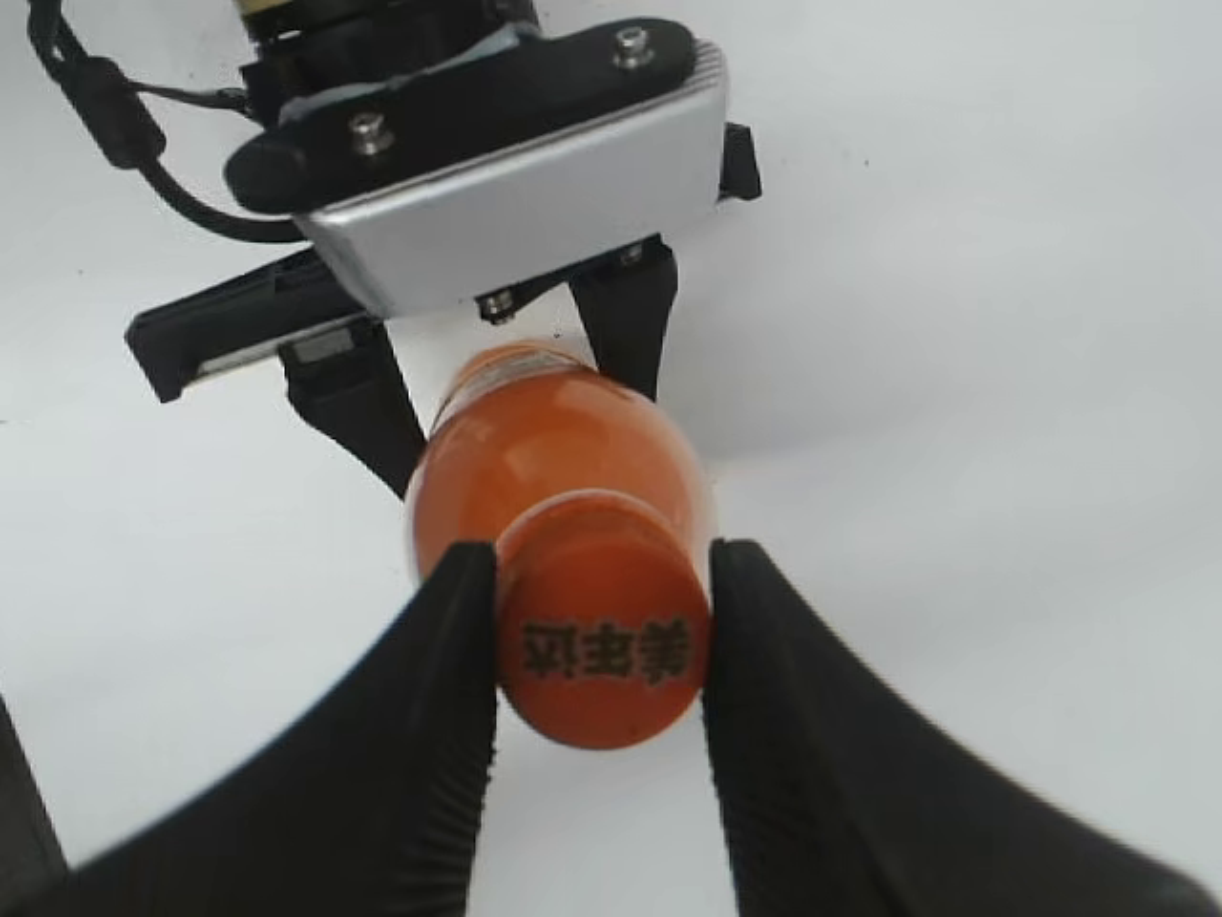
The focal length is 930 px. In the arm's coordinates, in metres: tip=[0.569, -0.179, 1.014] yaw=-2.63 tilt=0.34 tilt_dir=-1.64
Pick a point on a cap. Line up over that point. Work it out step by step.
Cap: at (600, 646)
Going straight down, the gripper lands at: (606, 619)
Gap right in the image: about -0.001 m
Gap up in the image: about -0.002 m
Image right, in the arm's axes = (cos(yaw), sin(yaw)) = (cos(-2.63), sin(-2.63)) = (-0.872, -0.490)
Image up, in the arm's axes = (-sin(yaw), cos(yaw)) = (0.490, -0.872)
Move = gap right * image right + gap up * image up = -0.001 * (-0.872, -0.490) + (-0.002) * (0.490, -0.872) = (0.000, 0.002) m
Target = tip + move = (0.569, -0.179) + (0.000, 0.002) = (0.569, -0.177) m
Distance to move = sqrt(0.000^2 + 0.002^2) = 0.002 m
Lined up before moving (within 0.02 m)? 0.002 < 0.02, so yes
